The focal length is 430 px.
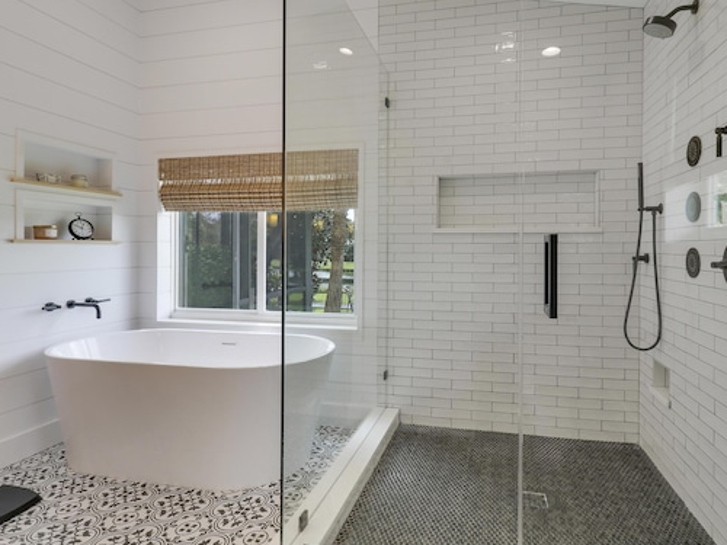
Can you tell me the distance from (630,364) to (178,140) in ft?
11.8

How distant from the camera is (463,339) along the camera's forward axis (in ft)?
8.23

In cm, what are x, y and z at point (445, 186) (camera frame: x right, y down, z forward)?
(50, -52, 255)

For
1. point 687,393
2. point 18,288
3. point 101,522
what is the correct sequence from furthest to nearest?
point 18,288 → point 101,522 → point 687,393

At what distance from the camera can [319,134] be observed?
2050 millimetres

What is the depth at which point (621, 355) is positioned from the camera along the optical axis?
6.90 feet

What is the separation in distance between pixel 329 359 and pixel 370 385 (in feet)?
1.45

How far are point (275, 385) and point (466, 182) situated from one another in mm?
1566

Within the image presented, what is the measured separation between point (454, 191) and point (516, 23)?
975mm

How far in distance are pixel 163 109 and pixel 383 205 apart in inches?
88.8

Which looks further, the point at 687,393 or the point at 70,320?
the point at 70,320

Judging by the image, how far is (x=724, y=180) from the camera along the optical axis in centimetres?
155

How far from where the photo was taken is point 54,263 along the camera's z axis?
3.11m

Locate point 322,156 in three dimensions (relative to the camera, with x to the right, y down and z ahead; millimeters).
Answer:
(-191, -558, 2077)

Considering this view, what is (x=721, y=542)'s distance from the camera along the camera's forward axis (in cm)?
156

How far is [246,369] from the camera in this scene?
7.60ft

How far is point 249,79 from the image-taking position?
3.44 meters

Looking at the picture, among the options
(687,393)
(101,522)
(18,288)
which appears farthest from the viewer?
(18,288)

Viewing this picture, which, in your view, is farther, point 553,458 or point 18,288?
point 18,288

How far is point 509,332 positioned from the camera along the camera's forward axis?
2.37 meters

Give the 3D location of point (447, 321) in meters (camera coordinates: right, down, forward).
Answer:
(0.51, 0.29, 2.56)

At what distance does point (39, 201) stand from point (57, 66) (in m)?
0.93

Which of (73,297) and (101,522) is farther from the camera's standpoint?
(73,297)
